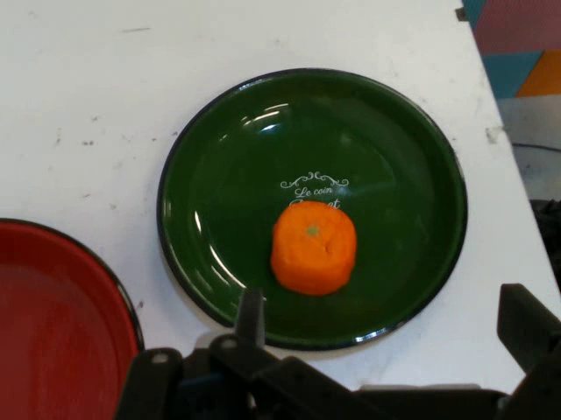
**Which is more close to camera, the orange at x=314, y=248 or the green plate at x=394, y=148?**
orange

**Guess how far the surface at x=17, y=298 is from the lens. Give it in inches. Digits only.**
15.2

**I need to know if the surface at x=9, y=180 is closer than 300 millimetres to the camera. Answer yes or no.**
No.

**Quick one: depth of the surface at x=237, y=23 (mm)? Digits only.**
501

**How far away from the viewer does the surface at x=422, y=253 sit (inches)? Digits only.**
15.4

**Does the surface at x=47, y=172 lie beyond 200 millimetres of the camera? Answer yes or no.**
Yes.

